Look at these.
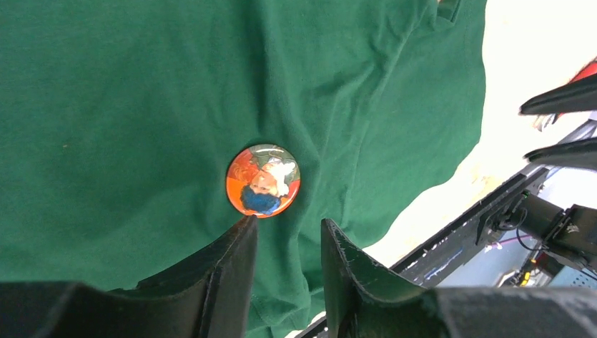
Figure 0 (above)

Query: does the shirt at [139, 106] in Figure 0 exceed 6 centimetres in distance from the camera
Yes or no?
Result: yes
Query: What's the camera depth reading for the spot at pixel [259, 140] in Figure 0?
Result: 17.2 centimetres
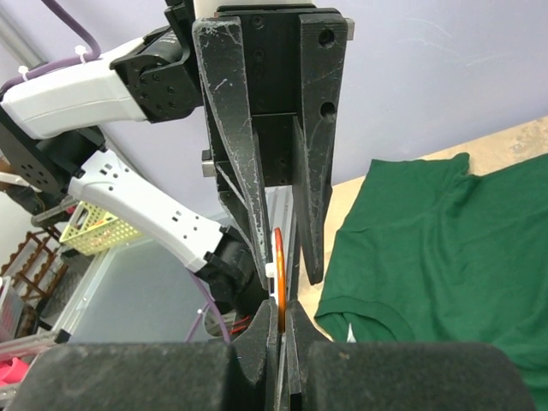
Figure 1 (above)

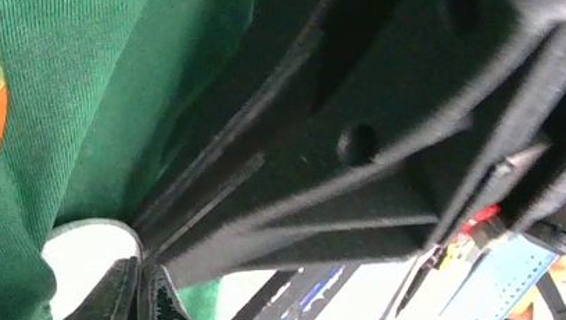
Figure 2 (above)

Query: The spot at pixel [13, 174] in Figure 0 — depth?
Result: 11.6 centimetres
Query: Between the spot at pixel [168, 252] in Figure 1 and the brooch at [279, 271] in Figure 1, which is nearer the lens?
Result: the brooch at [279, 271] in Figure 1
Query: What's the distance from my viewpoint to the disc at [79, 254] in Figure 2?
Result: 14.2 centimetres
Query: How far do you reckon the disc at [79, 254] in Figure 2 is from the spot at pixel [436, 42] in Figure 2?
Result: 9.5 centimetres
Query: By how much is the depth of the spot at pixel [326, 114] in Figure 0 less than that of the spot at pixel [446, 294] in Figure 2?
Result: 97.9 centimetres
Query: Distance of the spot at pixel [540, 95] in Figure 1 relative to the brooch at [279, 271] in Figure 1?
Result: 68.2 centimetres
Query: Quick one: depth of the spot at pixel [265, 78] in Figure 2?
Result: 12.8 centimetres
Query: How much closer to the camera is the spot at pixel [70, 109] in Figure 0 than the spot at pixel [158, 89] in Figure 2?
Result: 3.6 centimetres
